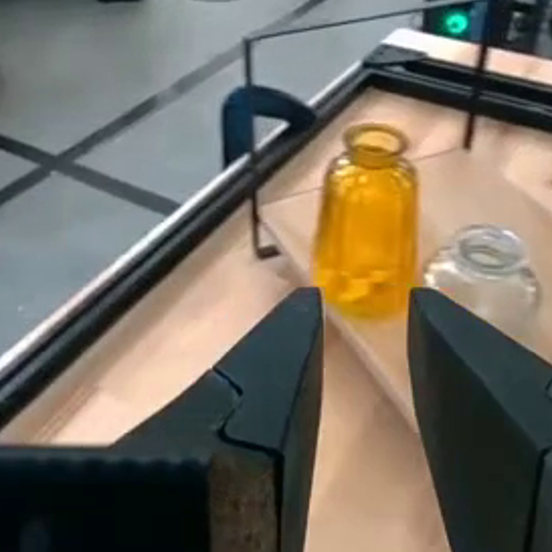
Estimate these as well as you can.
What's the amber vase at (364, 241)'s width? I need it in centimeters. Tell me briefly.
The estimated width of the amber vase at (364, 241) is 5.5 cm.
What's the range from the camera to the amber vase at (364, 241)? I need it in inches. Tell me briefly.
The amber vase at (364, 241) has a depth from the camera of 15.0 in.
